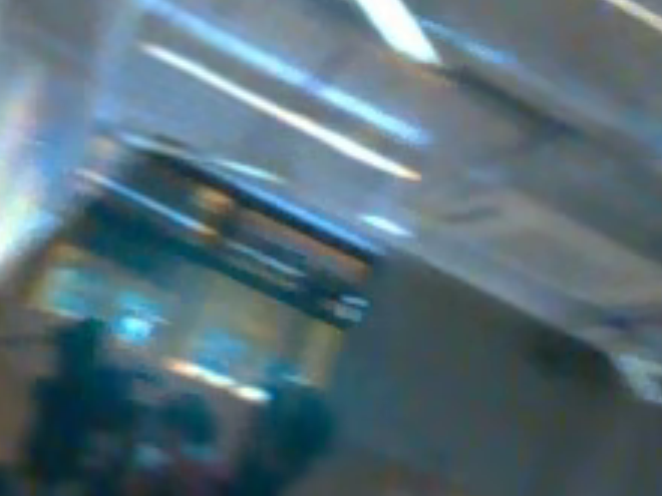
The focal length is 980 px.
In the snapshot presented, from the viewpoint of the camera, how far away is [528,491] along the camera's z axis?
288.0 cm

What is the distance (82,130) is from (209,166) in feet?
1.292

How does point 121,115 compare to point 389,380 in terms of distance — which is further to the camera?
point 389,380

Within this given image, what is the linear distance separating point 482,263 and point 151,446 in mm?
1478

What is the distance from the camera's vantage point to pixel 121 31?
105.01 inches

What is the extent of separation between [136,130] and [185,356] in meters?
0.621

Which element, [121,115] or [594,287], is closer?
[121,115]

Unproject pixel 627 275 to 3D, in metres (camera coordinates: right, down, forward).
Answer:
(1.006, 0.097, 3.388)

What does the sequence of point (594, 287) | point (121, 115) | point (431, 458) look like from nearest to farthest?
point (121, 115), point (431, 458), point (594, 287)

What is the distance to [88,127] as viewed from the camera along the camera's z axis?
2537 mm

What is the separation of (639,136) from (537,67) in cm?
36.4

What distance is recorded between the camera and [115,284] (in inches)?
100.83

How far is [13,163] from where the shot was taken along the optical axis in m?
2.372

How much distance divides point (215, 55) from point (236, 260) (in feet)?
2.020

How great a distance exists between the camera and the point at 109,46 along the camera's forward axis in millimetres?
2636

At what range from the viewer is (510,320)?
322.1 cm

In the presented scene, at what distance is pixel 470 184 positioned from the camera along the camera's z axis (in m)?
3.283

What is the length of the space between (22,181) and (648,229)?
1.924 meters

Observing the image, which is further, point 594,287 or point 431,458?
point 594,287

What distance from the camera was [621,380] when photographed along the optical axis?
329.1 centimetres

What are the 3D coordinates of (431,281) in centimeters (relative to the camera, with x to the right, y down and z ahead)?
(31.6, 10.9, 313.8)

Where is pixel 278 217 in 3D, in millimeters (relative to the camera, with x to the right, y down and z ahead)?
(-157, -84, 2867)

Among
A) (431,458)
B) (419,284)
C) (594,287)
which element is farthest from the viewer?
(594,287)
